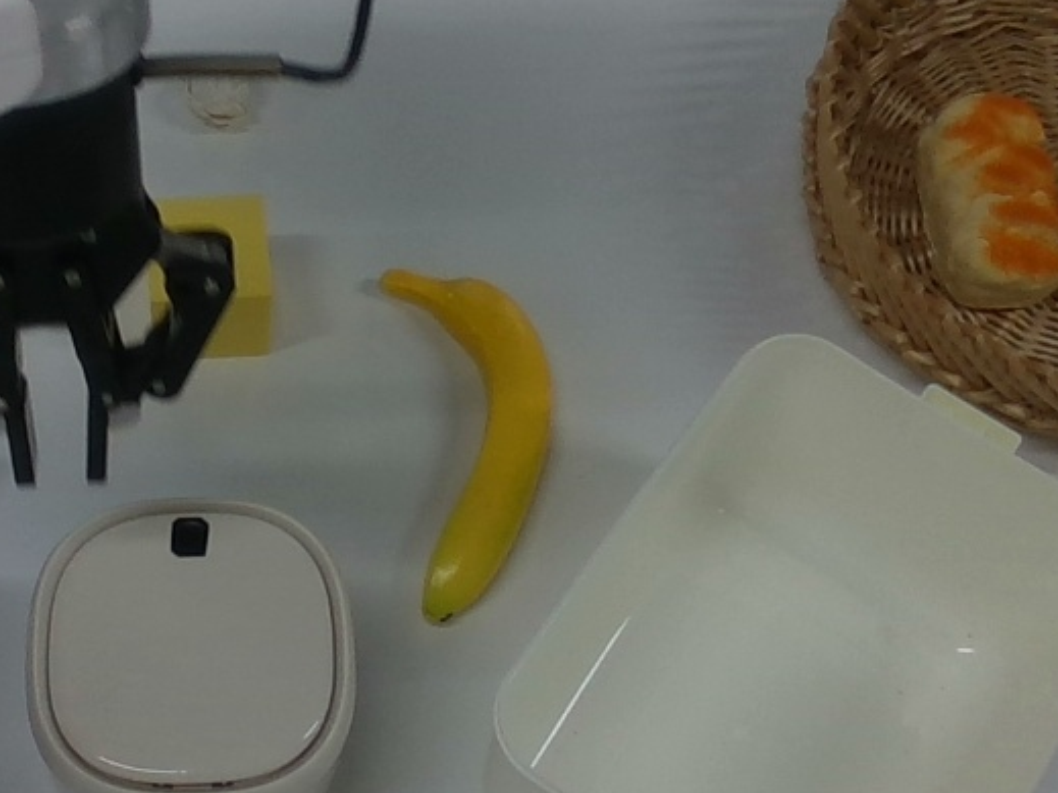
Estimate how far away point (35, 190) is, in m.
0.55
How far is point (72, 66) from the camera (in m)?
0.52
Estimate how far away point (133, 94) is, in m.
0.57
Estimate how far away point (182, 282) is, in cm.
61.5
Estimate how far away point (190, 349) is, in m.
0.62
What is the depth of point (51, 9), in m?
0.50
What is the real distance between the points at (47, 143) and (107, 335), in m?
0.10
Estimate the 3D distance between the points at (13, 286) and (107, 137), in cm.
7.6
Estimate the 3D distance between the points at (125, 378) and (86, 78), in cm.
14.2
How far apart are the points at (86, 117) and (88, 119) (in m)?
0.001
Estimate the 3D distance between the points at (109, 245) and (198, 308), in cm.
3.9
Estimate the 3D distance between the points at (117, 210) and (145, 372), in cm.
7.8
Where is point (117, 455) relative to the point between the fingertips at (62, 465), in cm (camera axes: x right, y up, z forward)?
2.2, 0.4, -1.2
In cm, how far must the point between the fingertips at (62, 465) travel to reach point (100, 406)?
4.6
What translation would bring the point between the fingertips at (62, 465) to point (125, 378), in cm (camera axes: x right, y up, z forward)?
2.7, 3.1, -3.8
